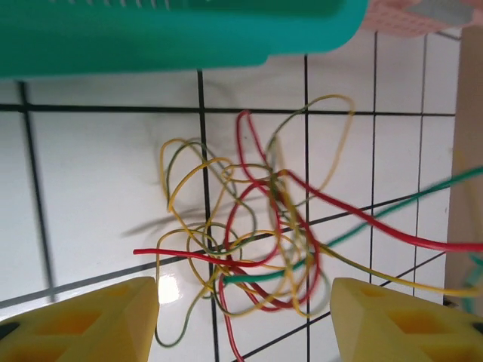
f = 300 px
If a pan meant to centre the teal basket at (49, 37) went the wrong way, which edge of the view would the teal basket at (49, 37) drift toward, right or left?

left

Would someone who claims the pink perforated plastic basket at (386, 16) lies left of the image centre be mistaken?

yes

